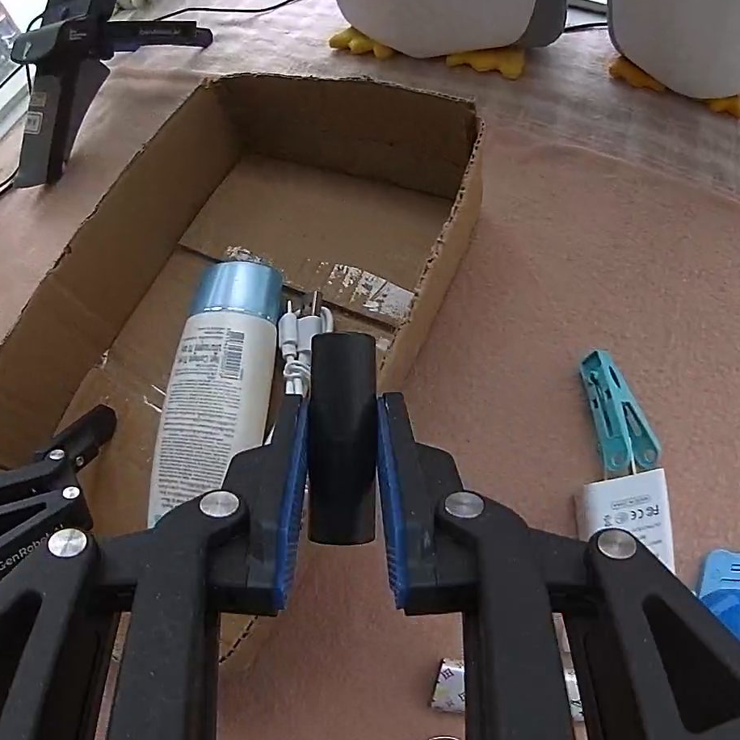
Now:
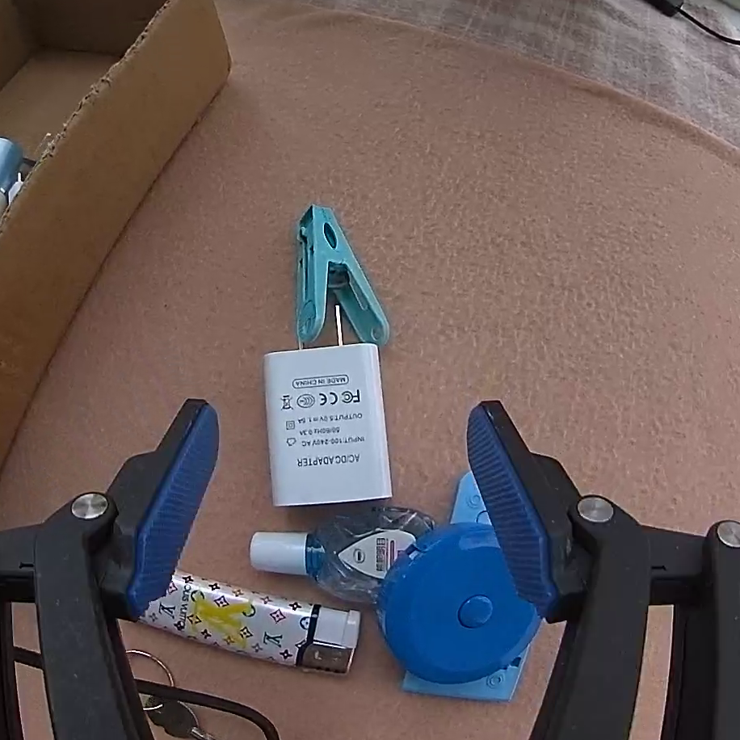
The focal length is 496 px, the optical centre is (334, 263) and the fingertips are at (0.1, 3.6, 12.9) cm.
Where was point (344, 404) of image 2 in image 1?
[647, 517]
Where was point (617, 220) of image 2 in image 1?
out of view
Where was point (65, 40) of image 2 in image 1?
[280, 150]
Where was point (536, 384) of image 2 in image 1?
out of view
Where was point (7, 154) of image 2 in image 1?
[269, 281]
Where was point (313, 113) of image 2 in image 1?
[565, 254]
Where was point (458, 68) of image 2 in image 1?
[670, 206]
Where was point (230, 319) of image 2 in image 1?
[529, 451]
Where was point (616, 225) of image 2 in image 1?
out of view
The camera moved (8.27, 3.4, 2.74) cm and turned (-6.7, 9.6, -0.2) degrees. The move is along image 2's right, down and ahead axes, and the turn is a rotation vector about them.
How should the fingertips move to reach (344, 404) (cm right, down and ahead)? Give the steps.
In image 1: (647, 517)
Lens distortion: too large to triangulate
Estimated depth ≈ 13.5 cm
Right of the camera = (x - centre x) * depth / focal length = (344 - 334) * 13.5 / 496 = 0.3 cm
Down from the camera = (y - centre y) * depth / focal length = (404 - 263) * 13.5 / 496 = 3.8 cm
From the fingertips = (right, down, depth) - fingertips = (0.3, 3.8, 13.5) - (0.1, 3.6, 12.9) = (0.2, 0.2, 0.6) cm
Is that point where the fingertips would close? yes
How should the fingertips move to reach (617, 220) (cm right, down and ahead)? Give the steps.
In image 1: out of view, so can't triangulate
Estimated depth ≈ 16.7 cm
Right of the camera ≈ 10.8 cm
Down from the camera ≈ -1.7 cm
From the fingertips = (right, down, depth) - fingertips = (10.8, -1.7, 16.7) - (0.1, 3.6, 12.9) = (10.7, -5.3, 3.8) cm
Is that point where the fingertips would close? no
